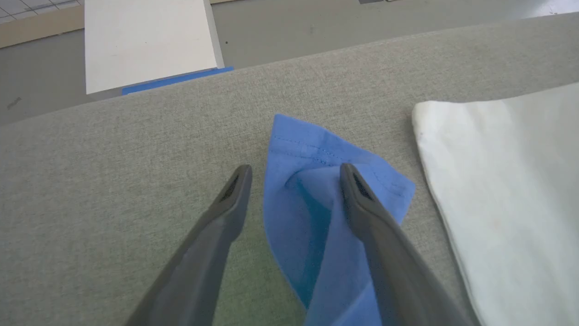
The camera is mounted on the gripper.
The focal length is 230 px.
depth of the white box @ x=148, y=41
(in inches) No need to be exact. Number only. 15
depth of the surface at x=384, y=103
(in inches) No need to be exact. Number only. 6
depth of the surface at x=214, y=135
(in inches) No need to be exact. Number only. 5
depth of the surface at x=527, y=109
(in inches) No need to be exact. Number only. 6
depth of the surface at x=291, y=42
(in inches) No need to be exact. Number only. 22
